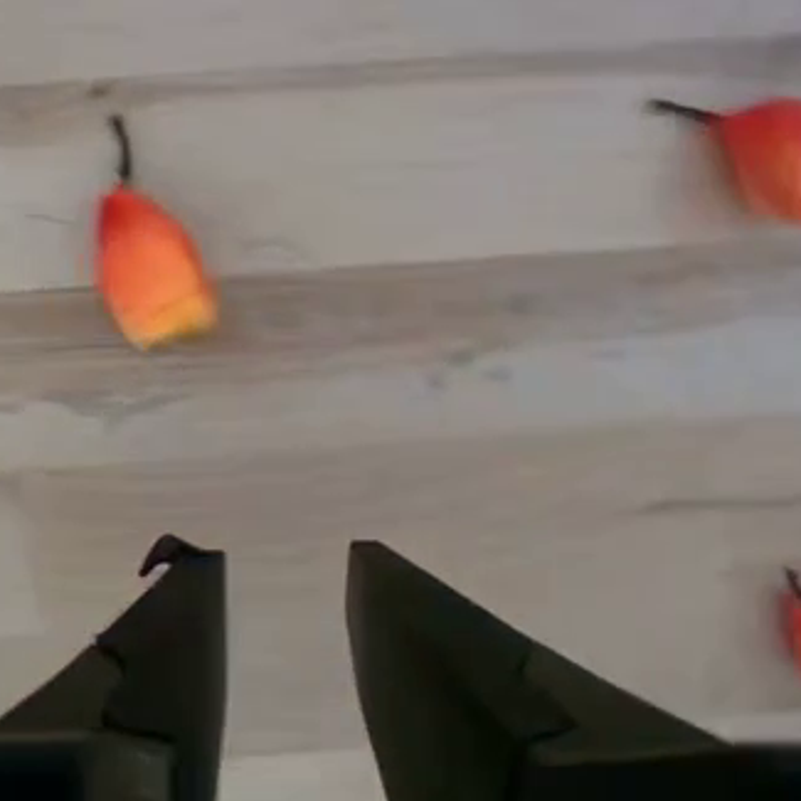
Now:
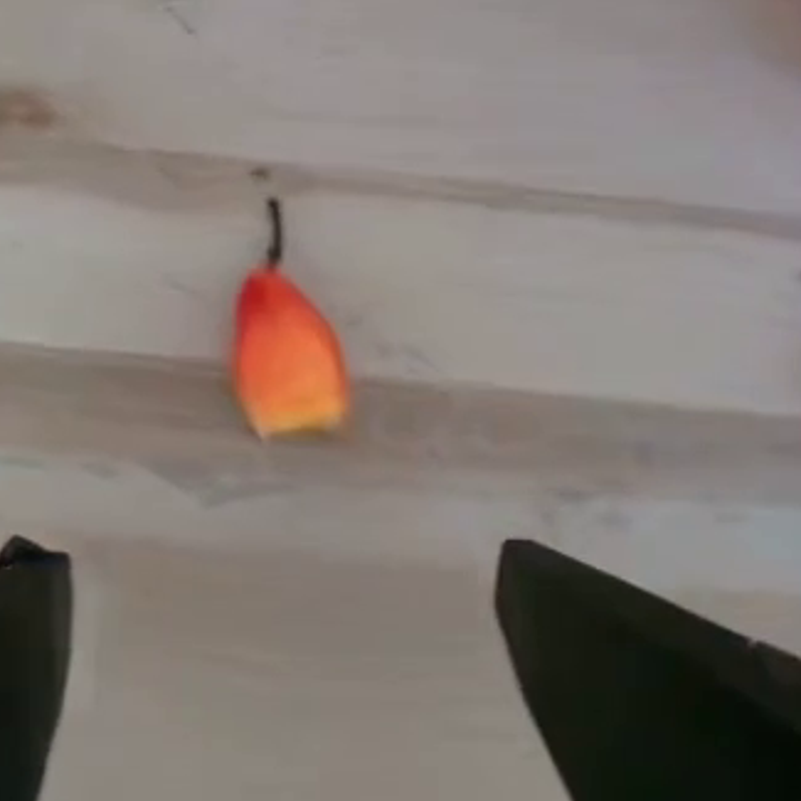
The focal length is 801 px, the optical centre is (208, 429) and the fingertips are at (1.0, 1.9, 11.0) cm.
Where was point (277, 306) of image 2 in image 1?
[132, 222]
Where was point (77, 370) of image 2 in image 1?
out of view
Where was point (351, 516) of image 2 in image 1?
[246, 412]
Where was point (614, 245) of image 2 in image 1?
[455, 105]
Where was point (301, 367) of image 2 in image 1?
[162, 276]
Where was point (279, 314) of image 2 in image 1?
[135, 229]
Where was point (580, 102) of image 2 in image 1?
out of view
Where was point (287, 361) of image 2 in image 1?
[148, 273]
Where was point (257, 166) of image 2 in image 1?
[94, 86]
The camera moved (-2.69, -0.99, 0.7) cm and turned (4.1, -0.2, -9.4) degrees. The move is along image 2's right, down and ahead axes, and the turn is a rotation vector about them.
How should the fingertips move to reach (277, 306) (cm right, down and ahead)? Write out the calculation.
Same point in image 1: (132, 222)
Lens distortion: small
Corrected for the turn = (132, 222) rotated by (-4.1, 0.2, 9.4) degrees = (166, 273)
Shift in x = 166 - 277 = -111 px
Pixels from centre = 166 - 208 = -42 px
Depth = (focal length × move right - pixels from centre × move ahead) / shift = (801 × (-2.69) - (-42) × 0.7) / (-111) = (-2154.69 - (-29.4)) / (-111) = -2125.29 / (-111) = 19.1 cm
Right of the camera = (x - centre x) × depth / focal length = (277 - 208) × 19.1 / 801 = 1.6 cm
Down from the camera = (y - centre y) × depth / focal length = (306 - 429) × 19.1 / 801 = -2.9 cm
From the fingertips = (right, down, depth) - fingertips = (1.6, -2.9, 19.1) - (1.0, 1.9, 11.0) = (0.6, -4.8, 8.1) cm
Between the fingers? no
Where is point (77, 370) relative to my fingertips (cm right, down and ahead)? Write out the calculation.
Same point in image 1: out of view, so can't triangulate
Estimated depth ≈ 20.9 cm
Right of the camera = (x - centre x) × depth / focal length = (77 - 208) × 20.9 / 801 = -3.4 cm
Down from the camera = (y - centre y) × depth / focal length = (370 - 429) × 20.9 / 801 = -1.5 cm
From the fingertips = (right, down, depth) - fingertips = (-3.4, -1.5, 20.9) - (1.0, 1.9, 11.0) = (-4.4, -3.4, 9.9) cm
Between the fingers? no
